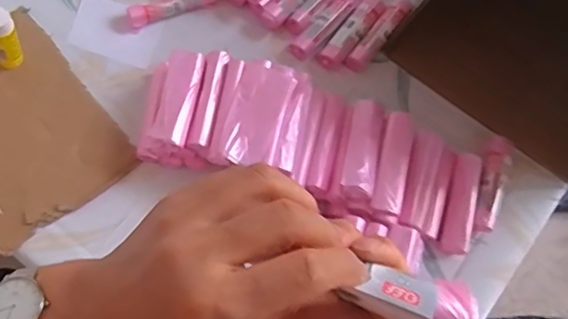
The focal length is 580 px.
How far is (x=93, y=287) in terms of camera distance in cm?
26.7

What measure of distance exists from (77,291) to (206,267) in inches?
3.12

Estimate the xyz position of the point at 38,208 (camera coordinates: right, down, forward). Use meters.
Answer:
(-0.285, 0.058, 0.627)

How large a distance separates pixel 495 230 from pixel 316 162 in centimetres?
25.1

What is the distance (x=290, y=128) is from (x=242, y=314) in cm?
44.4

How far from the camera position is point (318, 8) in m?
0.792

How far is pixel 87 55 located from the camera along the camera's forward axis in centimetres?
70.3

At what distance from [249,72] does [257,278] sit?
44.8 cm

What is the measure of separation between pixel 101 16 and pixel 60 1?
57mm

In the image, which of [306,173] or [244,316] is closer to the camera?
[244,316]

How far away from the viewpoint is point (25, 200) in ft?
2.051

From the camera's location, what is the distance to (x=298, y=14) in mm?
782

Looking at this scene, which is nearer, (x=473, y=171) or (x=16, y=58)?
(x=16, y=58)

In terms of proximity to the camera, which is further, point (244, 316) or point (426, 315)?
point (426, 315)

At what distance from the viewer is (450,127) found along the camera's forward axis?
801mm

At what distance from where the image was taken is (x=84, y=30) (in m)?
0.712

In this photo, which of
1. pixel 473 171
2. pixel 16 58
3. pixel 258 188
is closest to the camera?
pixel 258 188

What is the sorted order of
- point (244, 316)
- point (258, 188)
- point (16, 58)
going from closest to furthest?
point (244, 316), point (258, 188), point (16, 58)

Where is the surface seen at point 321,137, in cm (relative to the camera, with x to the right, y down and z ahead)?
(3.8, -2.6, 69.6)

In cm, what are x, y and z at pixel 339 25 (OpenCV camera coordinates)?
(6.6, -17.8, 79.6)

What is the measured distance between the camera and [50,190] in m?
0.636

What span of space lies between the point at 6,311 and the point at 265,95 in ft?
1.408

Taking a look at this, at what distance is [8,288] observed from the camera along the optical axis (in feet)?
0.896
